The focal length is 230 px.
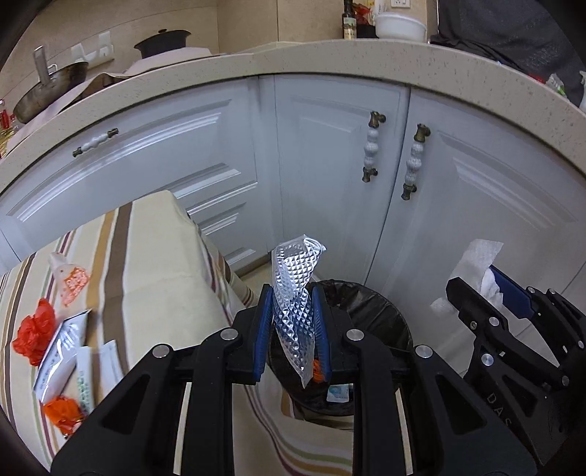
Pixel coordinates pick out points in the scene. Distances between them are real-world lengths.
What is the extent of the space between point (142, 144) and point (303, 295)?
1.666 feet

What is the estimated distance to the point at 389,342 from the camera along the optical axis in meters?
0.401

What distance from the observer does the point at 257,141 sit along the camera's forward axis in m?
0.594

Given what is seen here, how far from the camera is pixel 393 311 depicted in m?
0.415

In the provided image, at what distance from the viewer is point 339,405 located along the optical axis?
13.11 inches

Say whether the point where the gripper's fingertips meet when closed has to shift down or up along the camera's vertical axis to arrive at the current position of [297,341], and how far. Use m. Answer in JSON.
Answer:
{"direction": "down", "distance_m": 0.018}

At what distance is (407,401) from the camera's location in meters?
0.054

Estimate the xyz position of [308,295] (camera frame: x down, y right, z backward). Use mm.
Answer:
(31, 7, -117)

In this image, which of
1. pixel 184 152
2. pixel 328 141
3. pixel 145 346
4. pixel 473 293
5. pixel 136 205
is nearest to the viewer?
pixel 473 293

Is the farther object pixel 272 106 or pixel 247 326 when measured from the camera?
pixel 272 106

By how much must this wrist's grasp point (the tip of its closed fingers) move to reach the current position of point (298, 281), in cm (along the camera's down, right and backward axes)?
(-1.1, 0.2, 1.0)

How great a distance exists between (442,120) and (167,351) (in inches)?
13.76

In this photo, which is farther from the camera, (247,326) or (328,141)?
(328,141)

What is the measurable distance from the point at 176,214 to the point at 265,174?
0.423m

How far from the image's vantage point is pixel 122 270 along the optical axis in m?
0.205

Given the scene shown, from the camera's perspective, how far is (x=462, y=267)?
4.69 inches

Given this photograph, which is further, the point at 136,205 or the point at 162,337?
the point at 136,205

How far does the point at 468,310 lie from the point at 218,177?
61.3 cm

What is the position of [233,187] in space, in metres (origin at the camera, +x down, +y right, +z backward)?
(-0.145, -0.178, -0.632)

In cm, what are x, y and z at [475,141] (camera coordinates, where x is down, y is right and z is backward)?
(-12.1, 22.9, -19.7)

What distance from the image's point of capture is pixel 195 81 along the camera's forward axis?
37.5 cm

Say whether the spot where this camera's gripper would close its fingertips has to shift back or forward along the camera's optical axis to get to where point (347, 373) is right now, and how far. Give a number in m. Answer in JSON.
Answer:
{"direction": "back", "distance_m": 0.067}

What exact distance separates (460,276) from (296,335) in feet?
0.366

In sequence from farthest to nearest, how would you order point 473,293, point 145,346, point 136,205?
point 136,205
point 145,346
point 473,293

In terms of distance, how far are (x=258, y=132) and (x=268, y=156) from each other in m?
0.076

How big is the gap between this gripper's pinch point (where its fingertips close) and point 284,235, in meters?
0.659

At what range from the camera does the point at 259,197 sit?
27.95 inches
